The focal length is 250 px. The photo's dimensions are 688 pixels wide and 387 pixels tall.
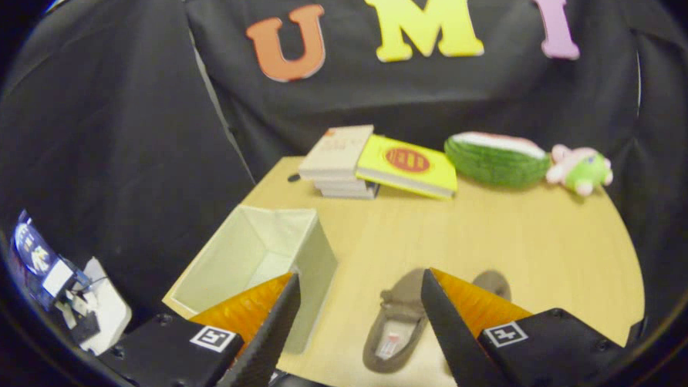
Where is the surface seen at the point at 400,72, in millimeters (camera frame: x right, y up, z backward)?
(172, 429, -688)

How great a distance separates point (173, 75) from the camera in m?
0.75

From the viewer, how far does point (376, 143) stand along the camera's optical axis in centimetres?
68.1

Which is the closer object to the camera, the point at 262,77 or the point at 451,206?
the point at 451,206

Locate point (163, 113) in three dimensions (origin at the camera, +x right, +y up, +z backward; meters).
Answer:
(-0.742, 0.352, -0.782)

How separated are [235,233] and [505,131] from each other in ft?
2.85

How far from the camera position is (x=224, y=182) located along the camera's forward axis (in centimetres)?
110.4

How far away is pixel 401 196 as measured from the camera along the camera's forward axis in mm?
635

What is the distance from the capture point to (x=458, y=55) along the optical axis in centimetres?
59.5

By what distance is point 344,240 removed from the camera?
570 millimetres

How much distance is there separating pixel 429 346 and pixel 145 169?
3.685ft

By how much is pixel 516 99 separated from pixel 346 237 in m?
0.72

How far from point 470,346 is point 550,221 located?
0.56m

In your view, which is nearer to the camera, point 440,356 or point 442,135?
point 440,356

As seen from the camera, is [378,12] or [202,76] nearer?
[378,12]

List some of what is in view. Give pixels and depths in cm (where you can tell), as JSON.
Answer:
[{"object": "watermelon-slice toy", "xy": [496, 159], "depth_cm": 52.9}, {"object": "wooden table", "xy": [511, 231], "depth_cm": 45.5}, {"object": "open cream storage box", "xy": [258, 254], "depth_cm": 53.5}, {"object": "brown slipper", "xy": [396, 328]}, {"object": "yellow book", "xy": [408, 166], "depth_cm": 62.4}, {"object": "small plush toy", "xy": [581, 169]}]

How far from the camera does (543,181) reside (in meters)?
0.53

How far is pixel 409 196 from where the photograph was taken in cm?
62.8
